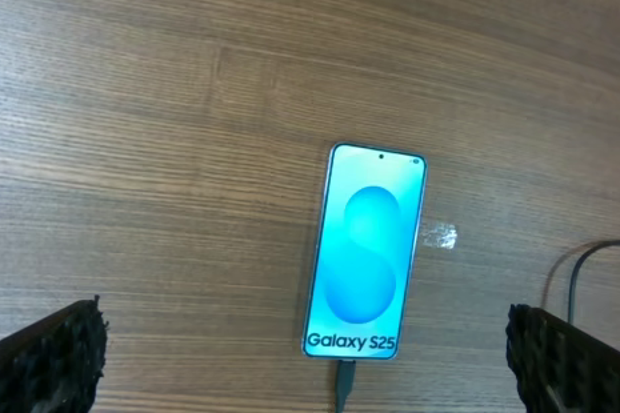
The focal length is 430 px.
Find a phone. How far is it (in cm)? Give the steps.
Pixel: (376, 175)
Edge pixels: (350, 357), (380, 148)
Apparent size = √((380 − 350)² + (357 − 148)²) = 211 px
Actual size ≈ 14.5 cm
Depth = focal length × actual size ÷ apparent size = 430 × 14.5 ÷ 211 = 29.5 cm
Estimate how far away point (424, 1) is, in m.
0.30
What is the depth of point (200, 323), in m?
0.28
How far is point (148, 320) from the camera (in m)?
0.27
